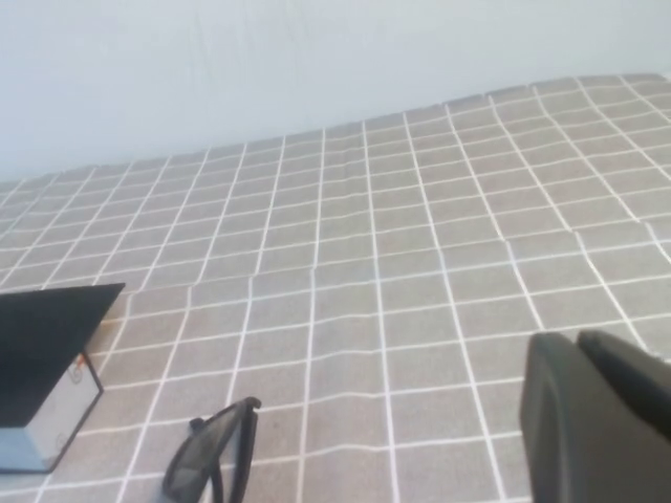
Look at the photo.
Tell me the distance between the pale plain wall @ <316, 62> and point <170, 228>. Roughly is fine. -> 28 centimetres.
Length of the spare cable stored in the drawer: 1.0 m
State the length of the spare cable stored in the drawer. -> The spare cable stored in the drawer is 1.0 m long.
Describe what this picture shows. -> A grey surface marked with a grid of pale lines stretches back to a plain pale background, with a black-topped box at the left, a dark glossy object at the bottom and a blurry dark shape at the lower right.
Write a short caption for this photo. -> Grey tiled surface with dark objects at its edges
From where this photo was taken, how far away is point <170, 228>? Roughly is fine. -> 63 centimetres.
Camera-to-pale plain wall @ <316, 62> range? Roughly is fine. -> 75 centimetres.
